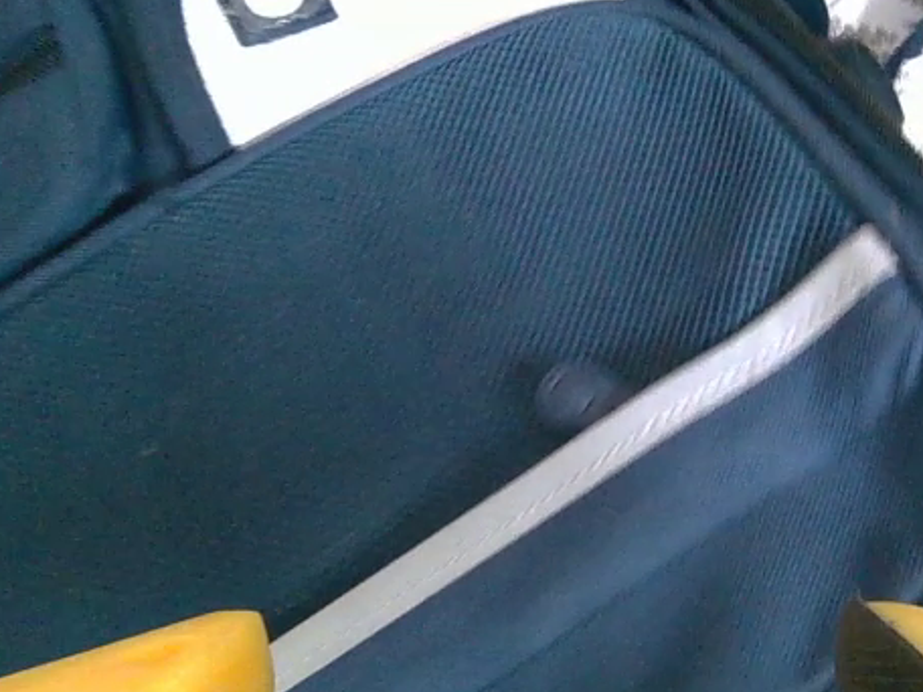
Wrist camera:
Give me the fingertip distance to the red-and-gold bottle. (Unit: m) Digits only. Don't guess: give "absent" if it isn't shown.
absent

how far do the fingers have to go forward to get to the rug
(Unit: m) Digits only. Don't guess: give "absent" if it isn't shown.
absent

